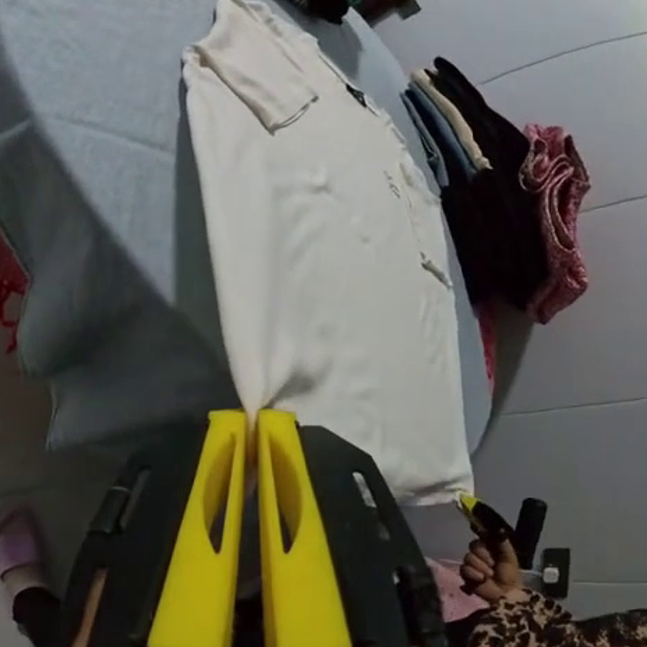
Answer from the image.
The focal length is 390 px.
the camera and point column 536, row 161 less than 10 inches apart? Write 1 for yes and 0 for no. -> 0
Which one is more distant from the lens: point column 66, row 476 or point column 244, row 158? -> Looks like point column 66, row 476.
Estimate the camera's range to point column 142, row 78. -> Close to 11.1 inches.
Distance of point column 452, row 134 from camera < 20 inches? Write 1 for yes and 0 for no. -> 0
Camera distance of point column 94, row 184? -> Maybe 8.6 inches.
